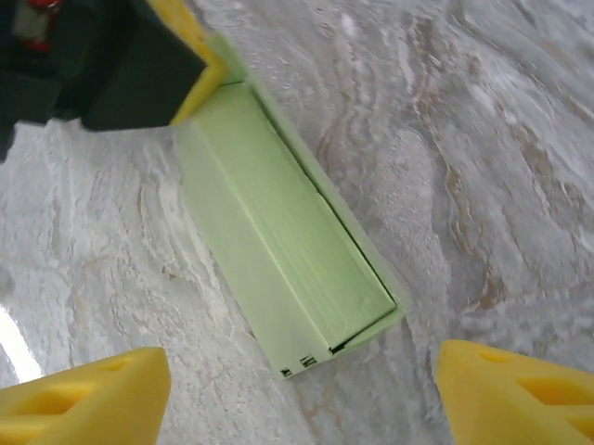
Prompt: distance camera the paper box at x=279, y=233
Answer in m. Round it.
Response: The camera is 0.16 m from the paper box at x=279, y=233.

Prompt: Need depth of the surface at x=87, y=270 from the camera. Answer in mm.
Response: The surface at x=87, y=270 sits about 243 mm away.

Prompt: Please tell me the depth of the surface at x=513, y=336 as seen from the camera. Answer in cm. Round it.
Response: About 26 cm from the camera.

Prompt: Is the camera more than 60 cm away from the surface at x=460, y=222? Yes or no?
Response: No.

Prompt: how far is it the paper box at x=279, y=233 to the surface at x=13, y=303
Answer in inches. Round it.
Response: approx 8 in

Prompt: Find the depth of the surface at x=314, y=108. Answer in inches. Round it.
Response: I'd estimate 13 in.

